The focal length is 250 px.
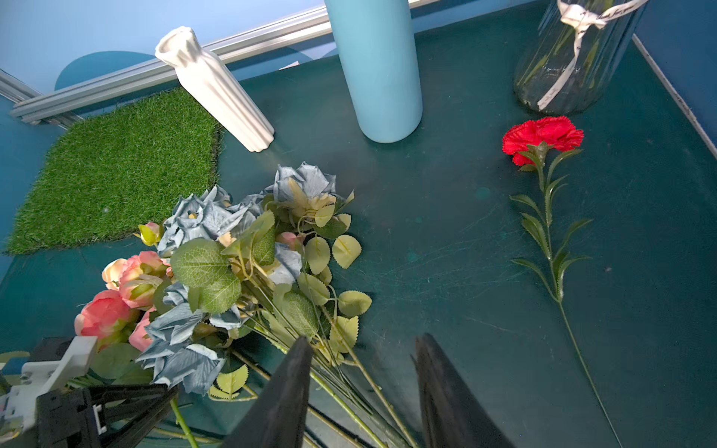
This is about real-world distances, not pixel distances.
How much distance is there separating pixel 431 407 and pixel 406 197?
0.948 ft

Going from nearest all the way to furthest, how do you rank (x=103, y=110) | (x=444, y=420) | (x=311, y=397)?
(x=444, y=420) < (x=311, y=397) < (x=103, y=110)

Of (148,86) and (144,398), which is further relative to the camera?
(148,86)

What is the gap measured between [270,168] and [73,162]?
0.54m

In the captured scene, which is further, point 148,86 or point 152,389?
point 148,86

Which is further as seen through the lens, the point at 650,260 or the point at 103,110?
the point at 103,110

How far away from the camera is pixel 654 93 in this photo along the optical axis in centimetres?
32.0

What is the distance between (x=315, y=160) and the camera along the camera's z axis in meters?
0.41

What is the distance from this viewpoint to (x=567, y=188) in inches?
11.90

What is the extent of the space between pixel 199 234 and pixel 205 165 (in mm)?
298

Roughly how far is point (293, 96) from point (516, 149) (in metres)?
0.39

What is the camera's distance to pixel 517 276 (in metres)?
0.28

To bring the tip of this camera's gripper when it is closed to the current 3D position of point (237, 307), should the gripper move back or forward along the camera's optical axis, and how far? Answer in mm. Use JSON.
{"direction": "forward", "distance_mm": 161}

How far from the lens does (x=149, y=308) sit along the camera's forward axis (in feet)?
1.13

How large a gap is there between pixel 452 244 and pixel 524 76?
8.79 inches

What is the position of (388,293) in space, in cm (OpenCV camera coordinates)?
(3.7, 9.3, 30.6)

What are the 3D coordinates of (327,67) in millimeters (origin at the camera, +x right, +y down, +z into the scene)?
(-60, -266, 498)

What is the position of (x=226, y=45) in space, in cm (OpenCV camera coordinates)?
(-24.5, -28.8, 46.6)

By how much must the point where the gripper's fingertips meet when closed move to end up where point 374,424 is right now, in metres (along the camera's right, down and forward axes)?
(0.016, 0.151, 0.159)

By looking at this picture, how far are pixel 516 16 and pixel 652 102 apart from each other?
0.24 meters

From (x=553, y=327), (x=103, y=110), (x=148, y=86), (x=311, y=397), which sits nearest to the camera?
(x=553, y=327)

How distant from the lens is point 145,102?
61.1 centimetres

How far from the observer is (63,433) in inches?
7.94

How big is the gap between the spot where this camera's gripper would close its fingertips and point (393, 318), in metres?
0.21

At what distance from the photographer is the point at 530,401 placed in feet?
0.78

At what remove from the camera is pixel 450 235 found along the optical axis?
31.5 centimetres

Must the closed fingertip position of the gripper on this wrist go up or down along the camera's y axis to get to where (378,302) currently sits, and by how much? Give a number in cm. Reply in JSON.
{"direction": "down", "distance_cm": 5.2}
